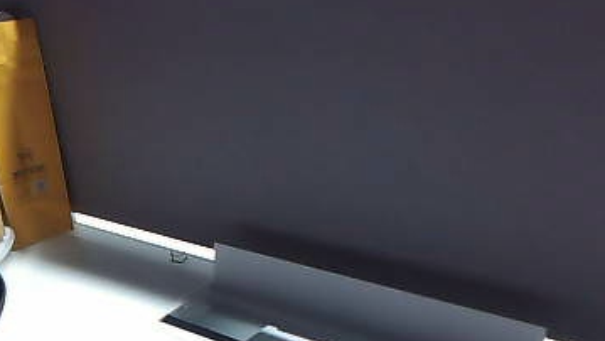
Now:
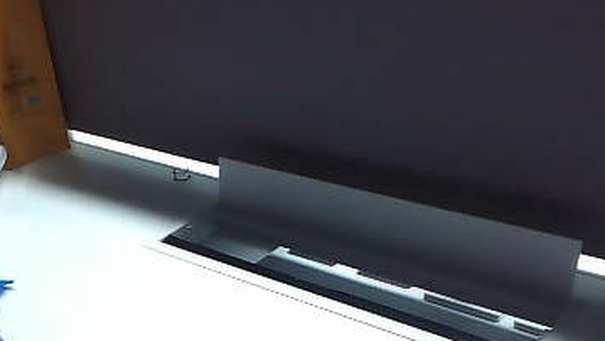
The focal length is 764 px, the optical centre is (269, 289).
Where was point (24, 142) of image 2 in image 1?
[31, 225]
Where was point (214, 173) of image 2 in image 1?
[210, 255]
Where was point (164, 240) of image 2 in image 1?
[163, 320]
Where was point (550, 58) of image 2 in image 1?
[513, 163]
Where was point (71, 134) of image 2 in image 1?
[75, 216]
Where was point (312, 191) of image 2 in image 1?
[301, 275]
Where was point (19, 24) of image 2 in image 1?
[30, 117]
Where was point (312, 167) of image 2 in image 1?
[301, 253]
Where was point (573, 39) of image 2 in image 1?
[533, 148]
